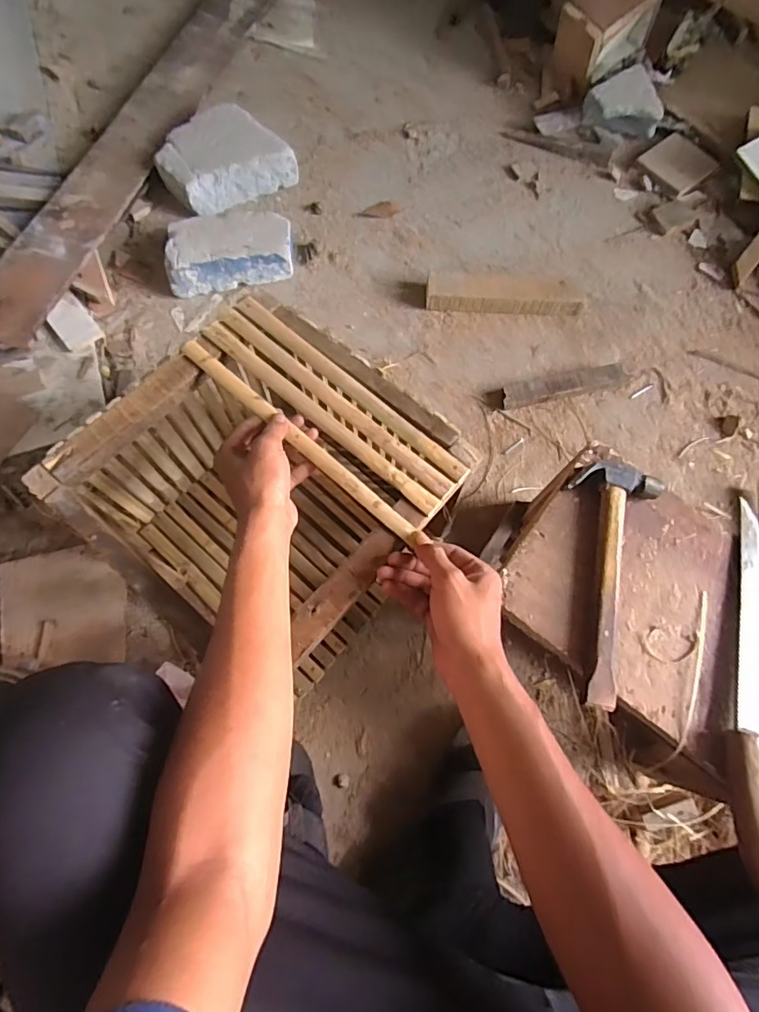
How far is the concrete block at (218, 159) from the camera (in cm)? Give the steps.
Edges: (165, 187), (285, 142)
Actual size ≈ 23.7 cm
Size in pixels = sqrt((285 - 165)^2 + (187 - 142)^2) = 128 px
Focal length ≈ 520 px
Distance = focal length * actual size / size in pixels = 520 * 23.7 / 128 = 96.3 cm
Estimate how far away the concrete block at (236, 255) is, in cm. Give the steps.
Edges: (164, 262), (292, 242)
Actual size ≈ 22.1 cm
Size in pixels = sqrt((292 - 164)^2 + (262 - 242)^2) = 130 px
Distance = focal length * actual size / size in pixels = 520 * 22.1 / 130 = 88.4 cm
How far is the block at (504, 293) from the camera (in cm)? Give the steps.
Edges: (425, 291), (583, 297)
Actual size ≈ 27.0 cm
Size in pixels = sqrt((583 - 425)^2 + (297 - 291)^2) = 158 px
Distance = focal length * actual size / size in pixels = 520 * 27.0 / 158 = 88.9 cm
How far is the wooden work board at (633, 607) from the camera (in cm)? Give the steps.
Edges: (586, 447), (721, 800)
Actual size ≈ 37.7 cm
Size in pixels = sqrt((721 - 586)^2 + (800 - 447)^2) = 378 px
Distance = focal length * actual size / size in pixels = 520 * 37.7 / 378 = 51.9 cm
